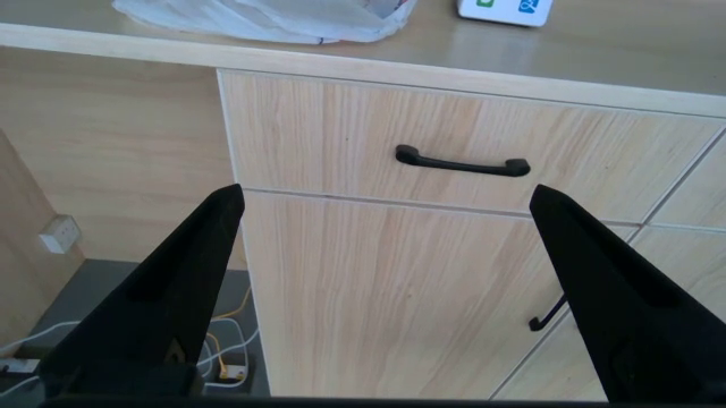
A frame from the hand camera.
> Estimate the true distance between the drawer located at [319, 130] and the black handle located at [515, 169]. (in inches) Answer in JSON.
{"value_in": 7.3}
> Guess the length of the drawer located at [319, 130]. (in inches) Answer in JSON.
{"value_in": 17.1}
